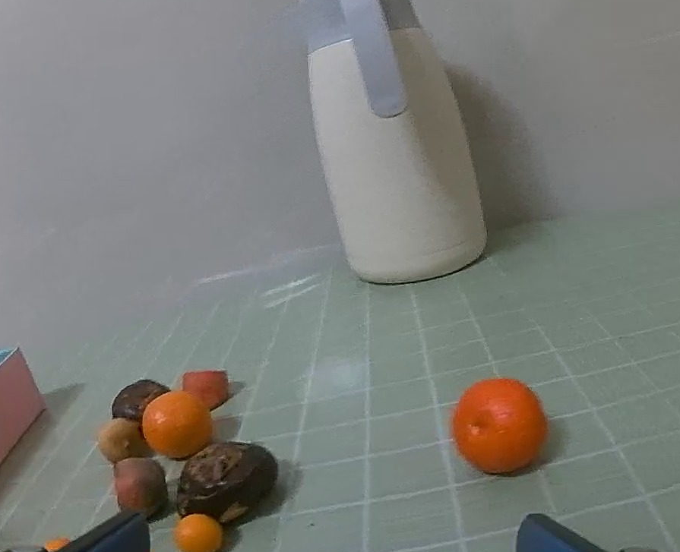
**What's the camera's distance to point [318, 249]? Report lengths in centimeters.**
60.8

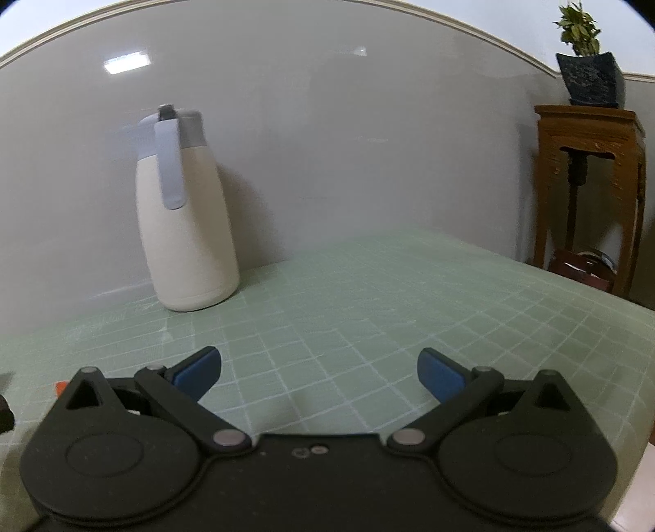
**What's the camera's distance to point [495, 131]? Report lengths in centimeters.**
65.0

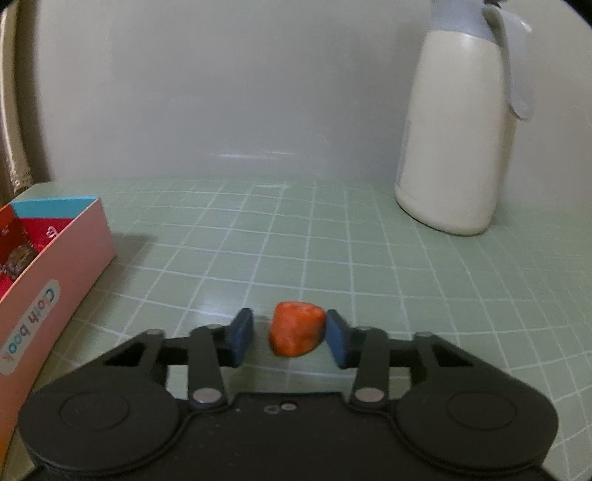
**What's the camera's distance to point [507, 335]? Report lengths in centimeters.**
14.9

